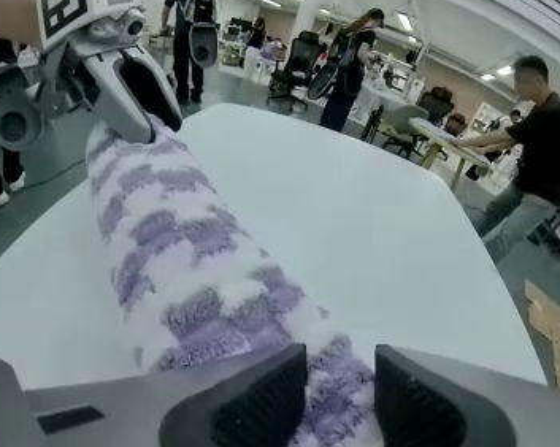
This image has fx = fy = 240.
### Where along the depth axis is pixel 295,270, counting from the camera? (in centimeters)
Approx. 24.7 cm.

### distance camera pixel 138,133
(in centimeters)
Approx. 22.0 cm.

### Distance of pixel 161,75 from the lens? (in centimeters)
Approx. 26.4 cm.

### Report the depth value at pixel 145,122. (in centimeters)
Approx. 22.2 cm.

### Guess how far pixel 132,89 is from the lens. (in centimeters)
Approx. 25.0 cm.

### Can you tell how far pixel 341,279 is from the camera? (in centimeters)
Approx. 24.8 cm.

### What is the true 3D distance from pixel 161,75 to pixel 132,89? (in centimeters)
Approx. 3.8 cm.

